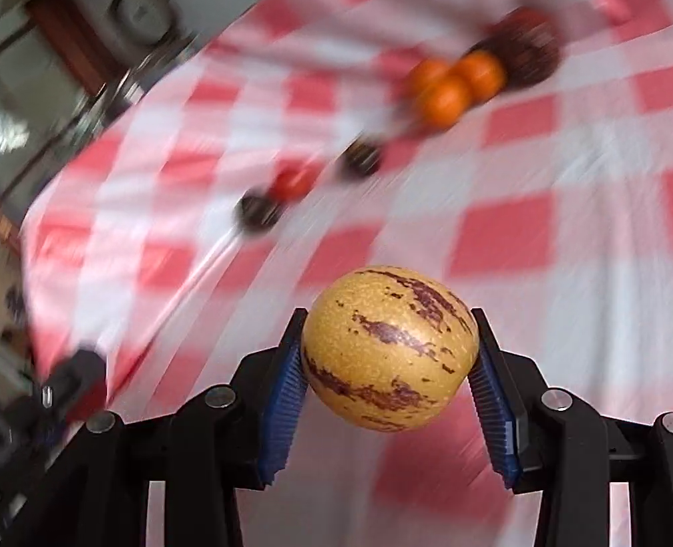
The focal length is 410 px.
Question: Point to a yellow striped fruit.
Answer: <389, 347>

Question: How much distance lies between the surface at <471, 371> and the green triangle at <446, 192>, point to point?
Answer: I can't answer that: there isn't a green triangle in the photo.

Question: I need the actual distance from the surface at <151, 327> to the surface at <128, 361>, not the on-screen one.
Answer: 4.1 cm

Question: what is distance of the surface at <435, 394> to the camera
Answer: 9.2 cm

